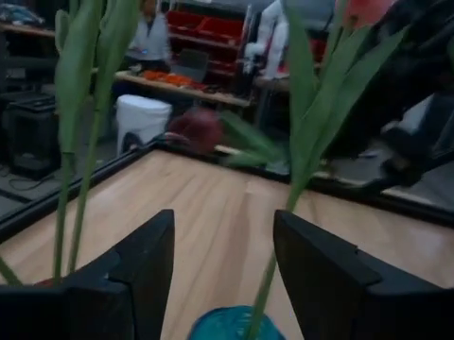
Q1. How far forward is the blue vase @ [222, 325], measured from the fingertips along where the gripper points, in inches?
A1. Close to 2.1in.

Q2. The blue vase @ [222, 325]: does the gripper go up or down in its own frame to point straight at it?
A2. It's down.

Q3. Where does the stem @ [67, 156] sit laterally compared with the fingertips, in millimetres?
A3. 87mm to the left, approximately.

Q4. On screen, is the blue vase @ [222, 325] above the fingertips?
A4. No.

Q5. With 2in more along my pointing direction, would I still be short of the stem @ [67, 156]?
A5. yes

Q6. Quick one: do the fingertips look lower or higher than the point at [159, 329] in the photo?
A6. In the photo, the fingertips appear higher than the point at [159, 329].

